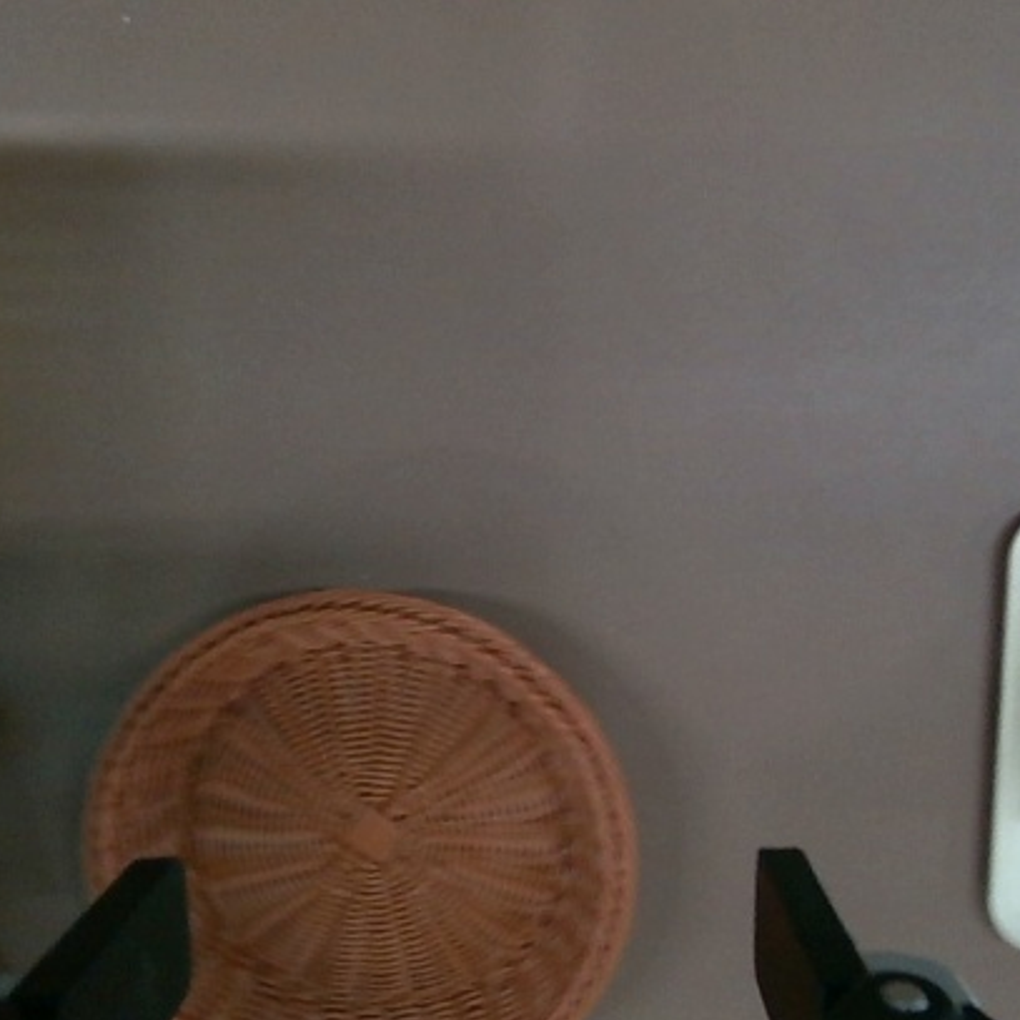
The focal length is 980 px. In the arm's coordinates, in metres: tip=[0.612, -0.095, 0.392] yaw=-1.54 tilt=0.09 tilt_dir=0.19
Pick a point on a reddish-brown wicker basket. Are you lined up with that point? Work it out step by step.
Reddish-brown wicker basket: at (362, 833)
Spot straight below the gripper: (593, 571)
Gap right in the image ≈ -0.134 m
Gap up in the image ≈ -0.150 m
Image right, in the arm's axes = (cos(yaw), sin(yaw)) = (cos(-1.54), sin(-1.54)) = (0.031, -1.000)
Image up, in the arm's axes = (-sin(yaw), cos(yaw)) = (1.000, 0.031)
Move = gap right × image right + gap up × image up = -0.134 × (0.031, -1.000) + (-0.150) × (1.000, 0.031) = (-0.154, 0.129) m
Target = tip + move = (0.612, -0.095) + (-0.154, 0.129) = (0.458, 0.034) m
Distance to move = √((-0.154)² + 0.129²) = 0.201 m
Lined up (within 0.02 m)? 0.201 ≥ 0.02, so no
